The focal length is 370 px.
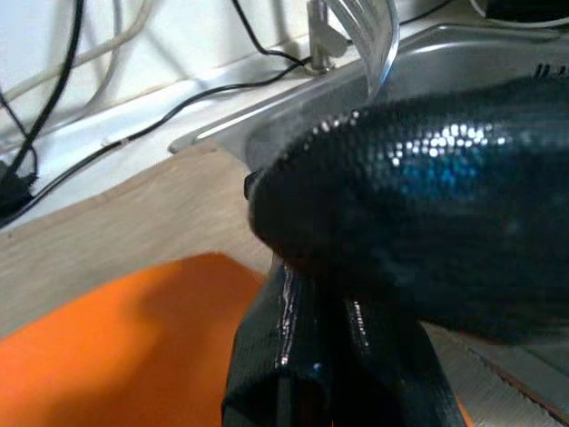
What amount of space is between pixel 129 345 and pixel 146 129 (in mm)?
335

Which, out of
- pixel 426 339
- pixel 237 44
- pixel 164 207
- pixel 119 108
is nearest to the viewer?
pixel 426 339

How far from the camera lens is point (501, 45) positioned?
54.4 centimetres

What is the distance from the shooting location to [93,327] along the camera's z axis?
15.9 cm

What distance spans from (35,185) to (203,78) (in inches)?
9.25

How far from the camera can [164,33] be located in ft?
1.41

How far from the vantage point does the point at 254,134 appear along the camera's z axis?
419mm

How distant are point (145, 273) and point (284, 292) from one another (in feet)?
0.43

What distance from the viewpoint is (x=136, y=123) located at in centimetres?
43.5

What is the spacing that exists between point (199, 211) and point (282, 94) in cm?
25.2

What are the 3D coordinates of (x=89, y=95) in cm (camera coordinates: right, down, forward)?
(-21.5, -12.9, 40.4)

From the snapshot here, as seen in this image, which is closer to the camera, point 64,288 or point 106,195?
point 64,288

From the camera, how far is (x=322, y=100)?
1.609 ft

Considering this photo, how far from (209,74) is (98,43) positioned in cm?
13.8

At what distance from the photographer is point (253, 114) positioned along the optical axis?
44.9cm

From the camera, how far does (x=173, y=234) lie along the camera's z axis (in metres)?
0.28

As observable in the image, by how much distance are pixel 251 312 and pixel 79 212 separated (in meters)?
0.31

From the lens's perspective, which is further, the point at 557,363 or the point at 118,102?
the point at 118,102

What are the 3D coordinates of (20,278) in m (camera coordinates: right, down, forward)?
(-0.192, 0.047, 0.267)

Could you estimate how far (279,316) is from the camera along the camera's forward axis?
6.2cm

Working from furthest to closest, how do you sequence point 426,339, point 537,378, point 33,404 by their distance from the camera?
point 537,378, point 33,404, point 426,339

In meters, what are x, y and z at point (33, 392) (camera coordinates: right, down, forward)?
(-0.096, 0.068, 0.140)
